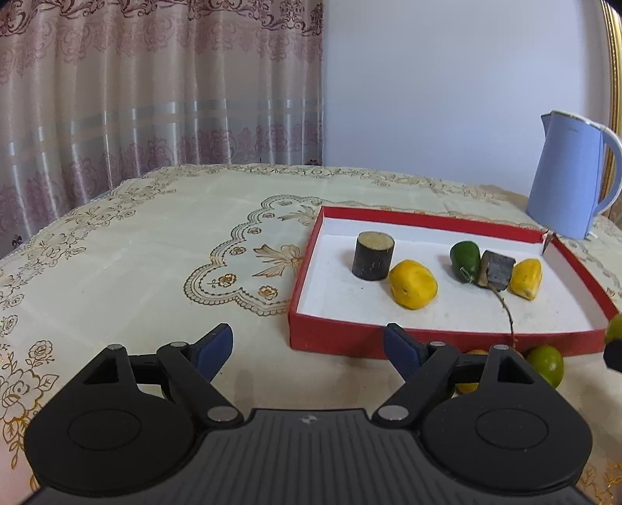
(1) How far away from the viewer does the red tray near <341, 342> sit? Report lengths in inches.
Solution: 7.1
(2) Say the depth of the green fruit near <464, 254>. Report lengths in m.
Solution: 0.258
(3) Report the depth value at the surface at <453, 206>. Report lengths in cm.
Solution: 45.9
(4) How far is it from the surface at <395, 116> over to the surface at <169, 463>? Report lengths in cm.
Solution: 134.1
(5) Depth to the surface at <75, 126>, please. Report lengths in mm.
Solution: 528
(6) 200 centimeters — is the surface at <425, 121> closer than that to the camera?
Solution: yes
